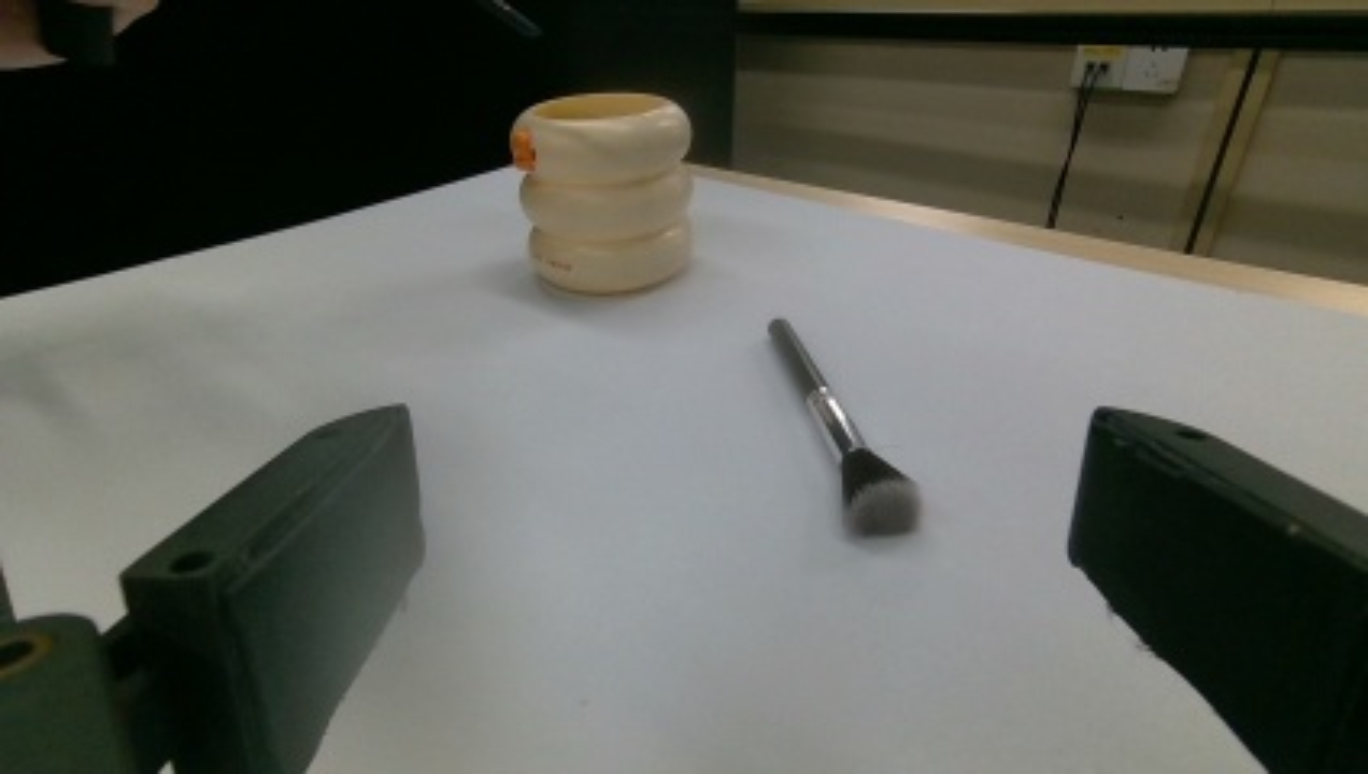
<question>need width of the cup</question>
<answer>Approximately 9.5 cm</answer>
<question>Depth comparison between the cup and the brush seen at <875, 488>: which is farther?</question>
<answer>The cup</answer>
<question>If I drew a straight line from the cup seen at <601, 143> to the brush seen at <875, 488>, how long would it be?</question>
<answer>Approximately 23.3 cm</answer>
